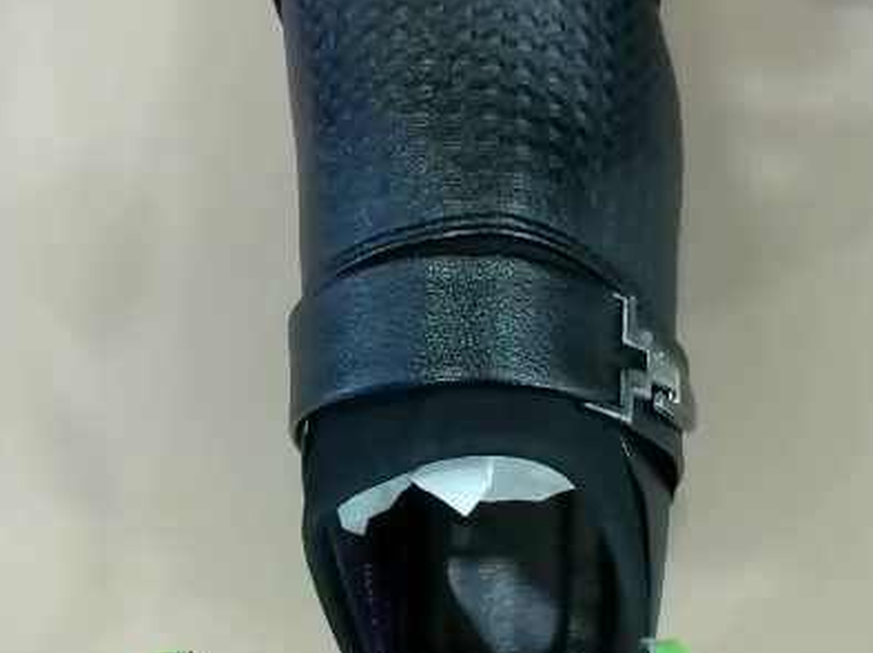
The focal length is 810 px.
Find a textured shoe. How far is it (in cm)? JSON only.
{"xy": [493, 408], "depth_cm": 12.4}
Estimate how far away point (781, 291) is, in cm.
19.5
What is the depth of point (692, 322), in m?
0.203
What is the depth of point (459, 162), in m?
0.133
